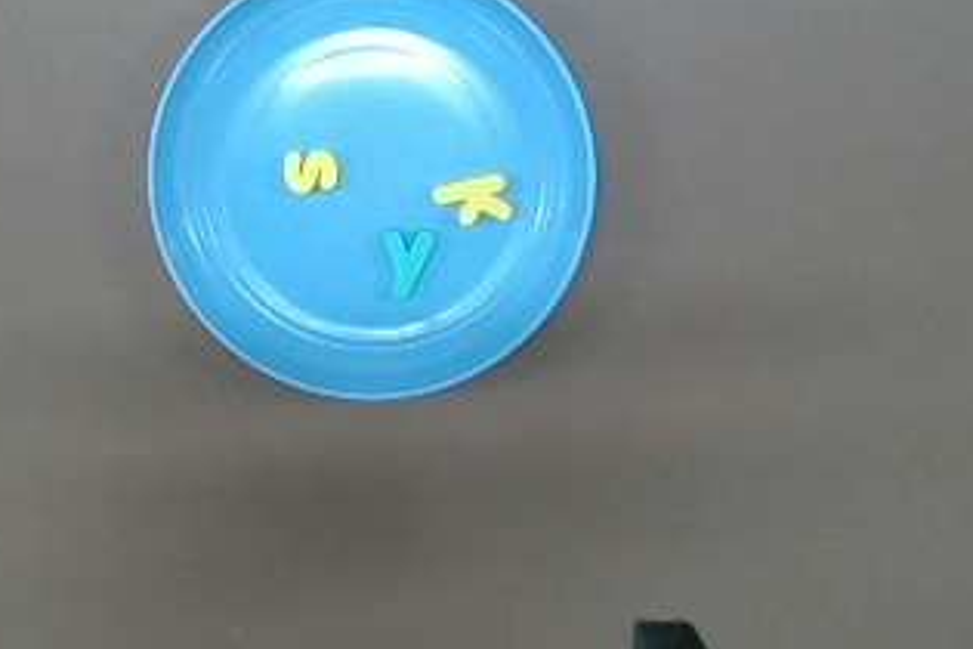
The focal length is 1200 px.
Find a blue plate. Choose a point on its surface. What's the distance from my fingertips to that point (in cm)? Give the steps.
Where the fingertips would meet: at (283, 648), depth: about 16.4 cm
Blue plate: at (372, 152), depth: about 54.5 cm
Forward = object depth - fingertip depth = 54.5 - 16.4 = 38.1 cm
Right of the fingertips: about 1.6 cm
Down from the fingertips: about -8.2 cm
Straight-line distance = sqrt(forward^2 + right^2 + down^2) = sqrt(38.1^2 + 1.6^2 + (-8.2)^2) = 39.0 cm
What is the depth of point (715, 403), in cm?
55.6
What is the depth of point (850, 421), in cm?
55.4
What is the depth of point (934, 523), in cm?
55.7
